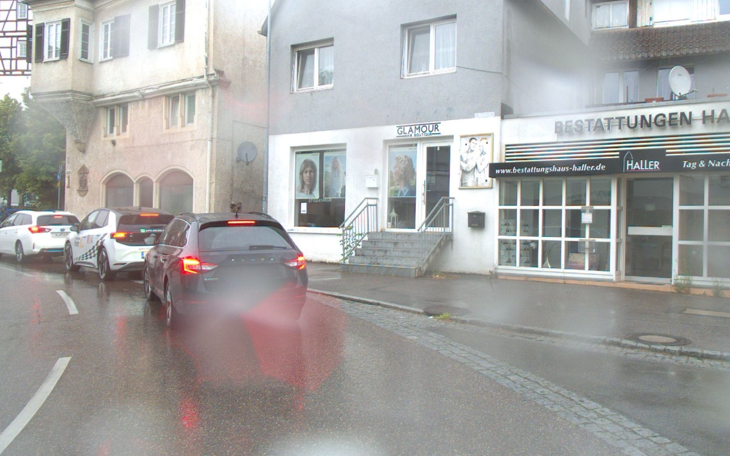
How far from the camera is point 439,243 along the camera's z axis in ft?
51.8

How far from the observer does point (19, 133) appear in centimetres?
4279

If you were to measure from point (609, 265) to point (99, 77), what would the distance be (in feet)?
66.7

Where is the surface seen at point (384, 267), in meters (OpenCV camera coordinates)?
(0.46, 0.89, 15.54)

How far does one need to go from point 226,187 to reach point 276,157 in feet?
9.67

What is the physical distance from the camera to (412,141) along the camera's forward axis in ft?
56.9

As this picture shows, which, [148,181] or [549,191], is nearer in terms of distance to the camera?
[549,191]

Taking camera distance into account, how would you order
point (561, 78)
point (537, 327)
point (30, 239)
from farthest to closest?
point (561, 78), point (30, 239), point (537, 327)

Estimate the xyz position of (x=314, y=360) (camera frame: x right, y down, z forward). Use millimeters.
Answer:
(-619, 1551, 8141)

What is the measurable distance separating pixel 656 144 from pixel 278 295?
10062 millimetres

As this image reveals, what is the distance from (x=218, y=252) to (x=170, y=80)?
648 inches

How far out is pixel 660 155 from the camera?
13186 mm

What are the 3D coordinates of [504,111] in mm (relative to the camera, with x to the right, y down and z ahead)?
(3364, -2674, 15804)

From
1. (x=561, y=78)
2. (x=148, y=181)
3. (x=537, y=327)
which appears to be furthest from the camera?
(x=148, y=181)

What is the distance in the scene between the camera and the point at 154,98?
2394 centimetres

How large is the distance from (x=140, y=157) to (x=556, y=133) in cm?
1580

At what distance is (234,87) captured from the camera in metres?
22.4

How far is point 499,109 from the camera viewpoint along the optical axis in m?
15.7

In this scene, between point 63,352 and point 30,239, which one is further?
point 30,239

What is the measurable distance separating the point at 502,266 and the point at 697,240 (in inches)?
164

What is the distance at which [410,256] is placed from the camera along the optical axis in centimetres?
1573

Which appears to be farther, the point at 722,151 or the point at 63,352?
the point at 722,151

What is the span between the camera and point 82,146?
26.7 meters
